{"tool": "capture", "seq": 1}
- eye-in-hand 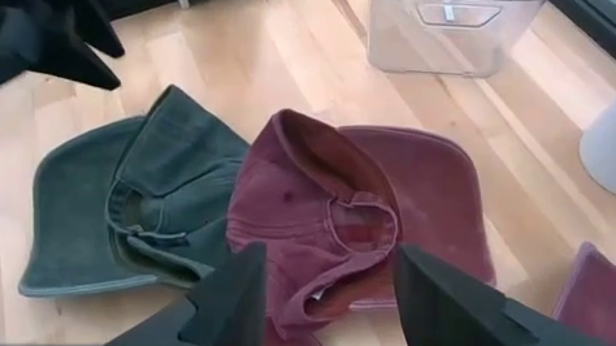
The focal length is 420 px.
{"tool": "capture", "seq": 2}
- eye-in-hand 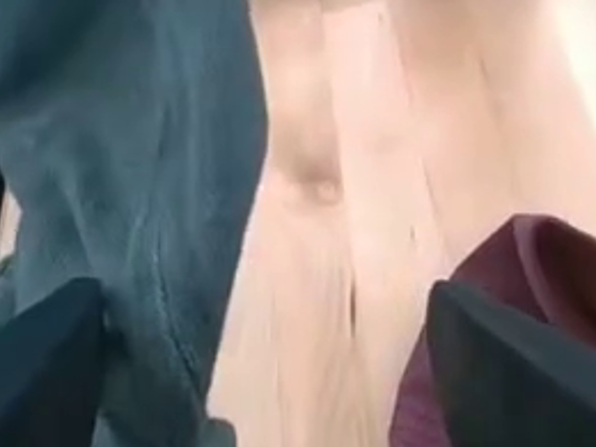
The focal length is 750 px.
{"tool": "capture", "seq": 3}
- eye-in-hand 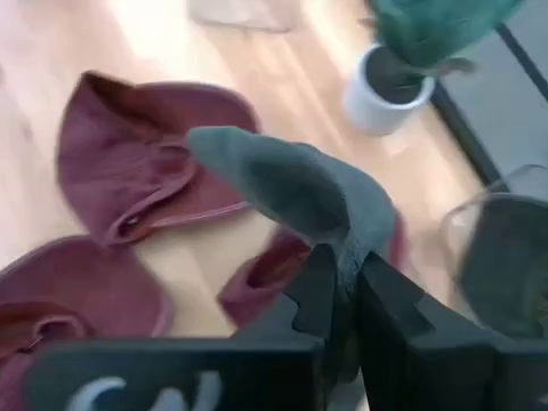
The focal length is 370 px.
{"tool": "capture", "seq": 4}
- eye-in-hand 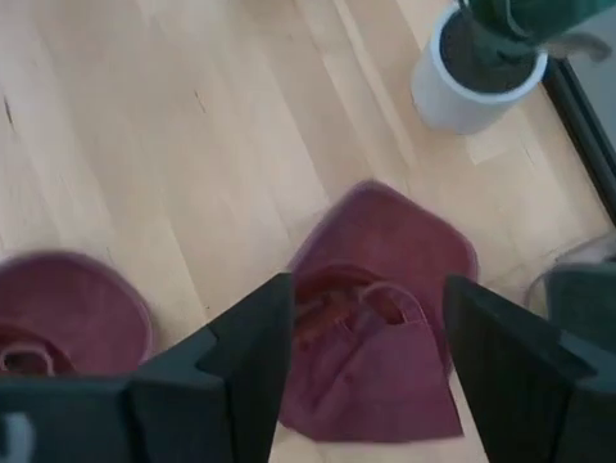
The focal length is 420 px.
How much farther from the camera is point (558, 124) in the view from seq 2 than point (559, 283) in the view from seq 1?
96 mm

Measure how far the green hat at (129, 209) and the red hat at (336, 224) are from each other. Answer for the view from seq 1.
187 mm

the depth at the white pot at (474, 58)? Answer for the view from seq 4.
320 mm

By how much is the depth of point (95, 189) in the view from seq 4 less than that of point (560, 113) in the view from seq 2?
63 mm

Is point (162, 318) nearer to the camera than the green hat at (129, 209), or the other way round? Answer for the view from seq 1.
point (162, 318)

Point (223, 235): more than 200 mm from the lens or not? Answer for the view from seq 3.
yes

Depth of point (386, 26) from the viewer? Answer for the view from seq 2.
518 mm

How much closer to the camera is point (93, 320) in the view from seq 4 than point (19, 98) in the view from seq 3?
89 mm

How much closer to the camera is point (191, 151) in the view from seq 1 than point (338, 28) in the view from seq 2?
125 mm

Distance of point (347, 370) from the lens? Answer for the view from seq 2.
391 mm

